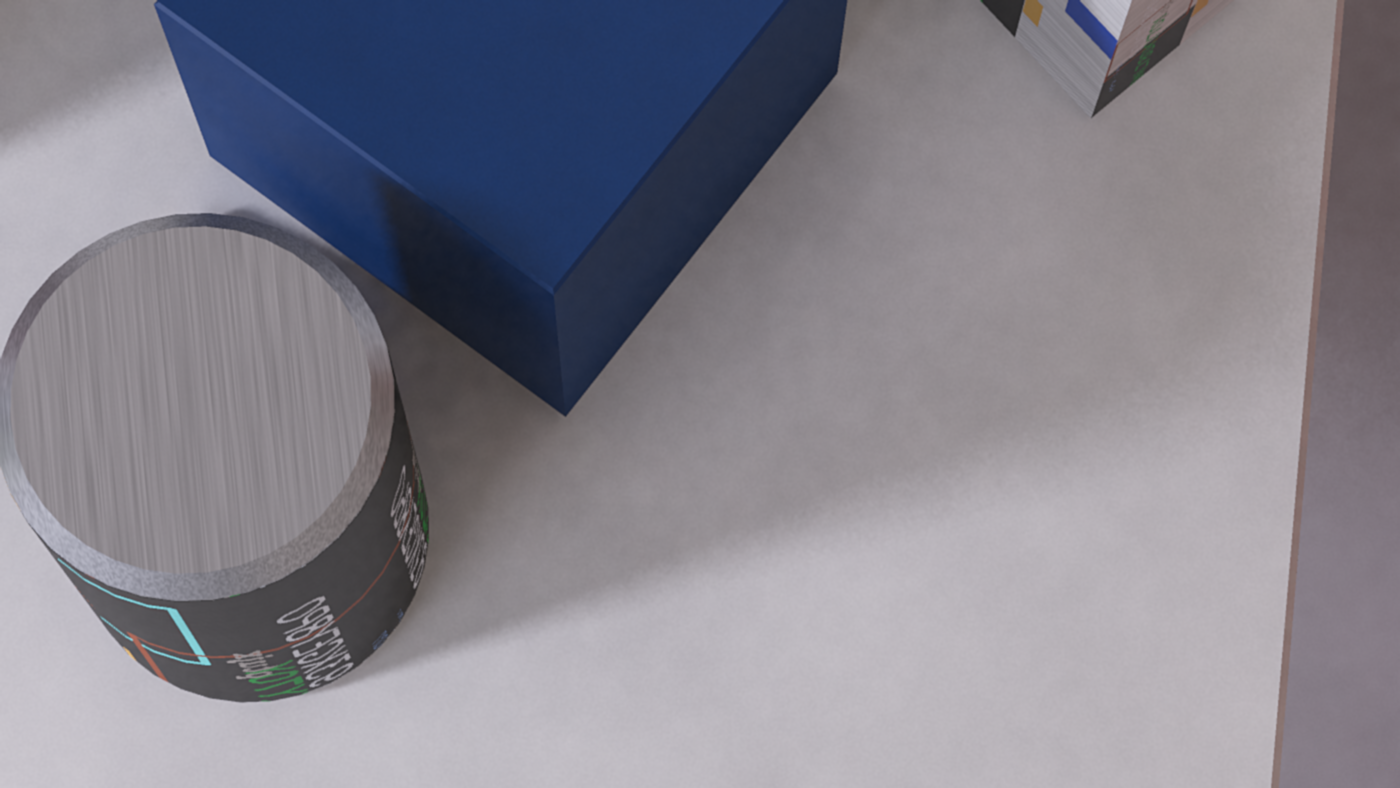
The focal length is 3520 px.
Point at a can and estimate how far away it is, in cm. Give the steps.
Pixel: (217, 454)
Edge pixels: (21, 511), (403, 410)
Size in the image = √((403 - 21)² + (511 - 410)²) = 395 px
Real size ≈ 7.2 cm
Distance = focal length × real size / size in the image = 3520 × 7.2 / 395 = 64.2 cm
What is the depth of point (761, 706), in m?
0.74
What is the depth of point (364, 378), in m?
0.65
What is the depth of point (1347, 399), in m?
1.44
